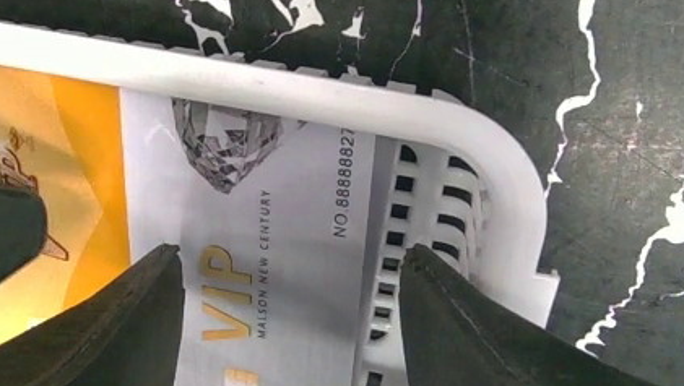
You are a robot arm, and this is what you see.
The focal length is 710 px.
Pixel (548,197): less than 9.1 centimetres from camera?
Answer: No
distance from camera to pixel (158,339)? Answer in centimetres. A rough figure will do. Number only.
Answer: 12
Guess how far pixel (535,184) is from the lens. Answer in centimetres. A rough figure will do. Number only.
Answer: 12
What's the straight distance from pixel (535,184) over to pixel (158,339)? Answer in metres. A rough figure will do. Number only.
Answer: 0.07
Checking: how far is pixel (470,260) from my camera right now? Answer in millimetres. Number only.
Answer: 153
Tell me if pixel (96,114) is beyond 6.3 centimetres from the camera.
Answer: Yes
